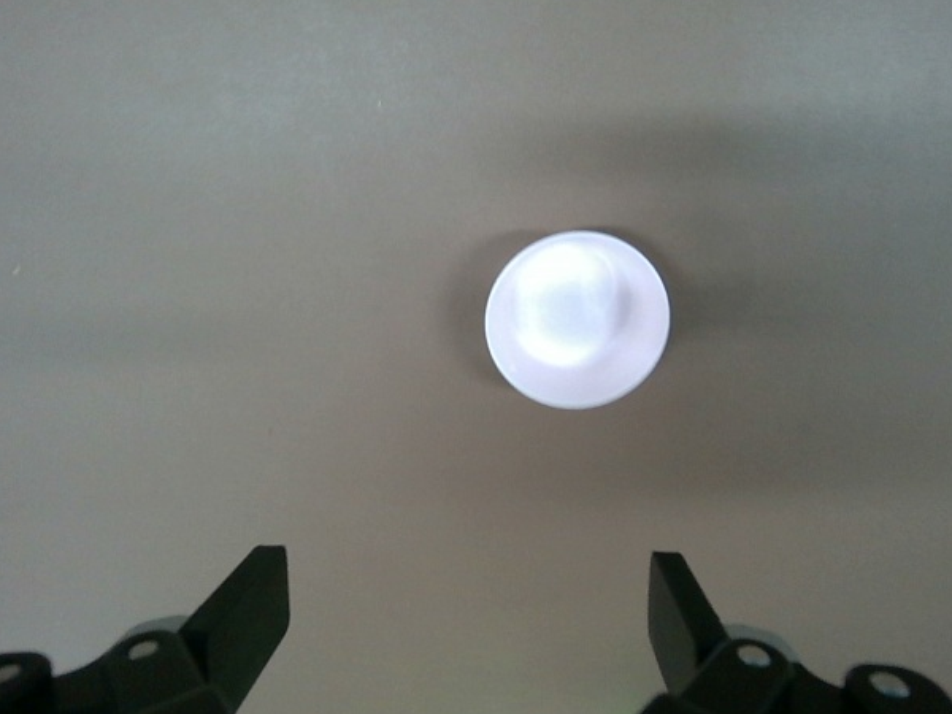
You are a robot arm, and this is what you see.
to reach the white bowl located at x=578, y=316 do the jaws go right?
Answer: yep
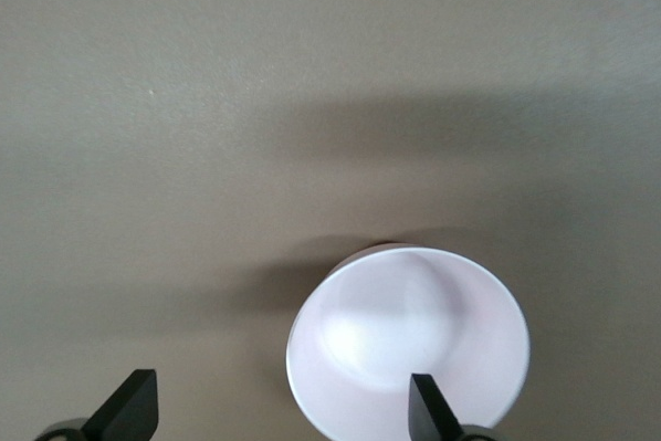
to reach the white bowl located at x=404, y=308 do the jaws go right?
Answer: yep
